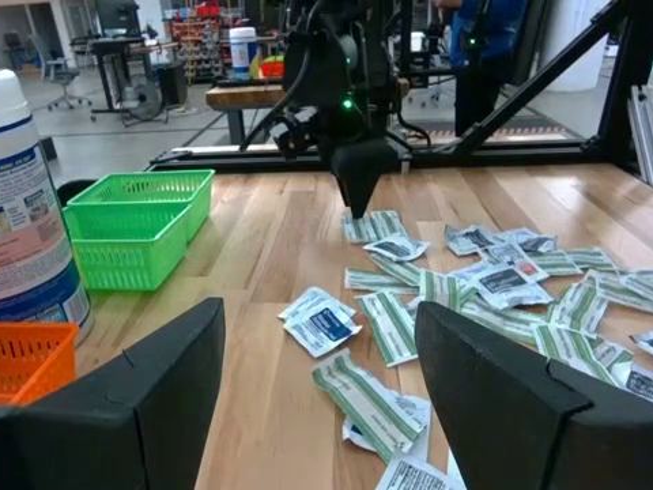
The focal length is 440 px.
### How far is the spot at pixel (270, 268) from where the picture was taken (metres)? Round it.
0.46m.

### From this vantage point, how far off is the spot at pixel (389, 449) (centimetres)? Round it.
26cm.

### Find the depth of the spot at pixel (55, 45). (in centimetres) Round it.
439cm.

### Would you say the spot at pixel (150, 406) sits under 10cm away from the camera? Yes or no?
Yes.

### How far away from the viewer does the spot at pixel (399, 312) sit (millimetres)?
387mm.

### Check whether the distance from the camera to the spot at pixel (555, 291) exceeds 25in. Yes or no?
No.

